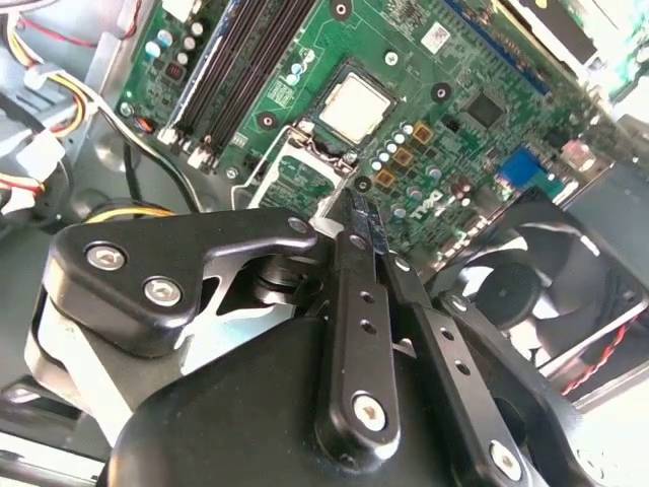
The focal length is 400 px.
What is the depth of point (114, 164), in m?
0.273
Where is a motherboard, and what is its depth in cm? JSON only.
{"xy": [427, 106], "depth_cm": 24.4}
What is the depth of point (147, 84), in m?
0.236
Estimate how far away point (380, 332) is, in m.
0.085
